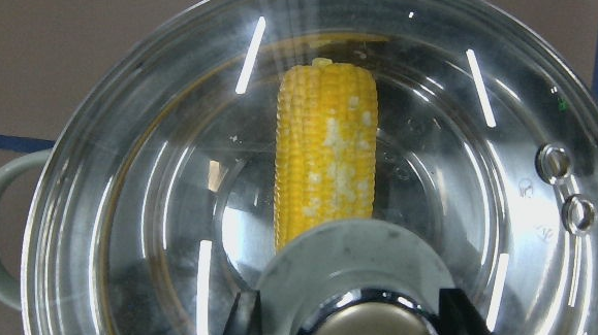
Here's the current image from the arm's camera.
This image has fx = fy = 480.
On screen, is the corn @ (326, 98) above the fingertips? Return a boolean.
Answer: true
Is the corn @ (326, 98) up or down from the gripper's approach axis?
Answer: up
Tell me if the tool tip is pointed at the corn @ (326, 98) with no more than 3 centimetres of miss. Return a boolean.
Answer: false
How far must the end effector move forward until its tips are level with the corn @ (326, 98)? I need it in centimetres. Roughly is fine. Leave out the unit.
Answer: 7
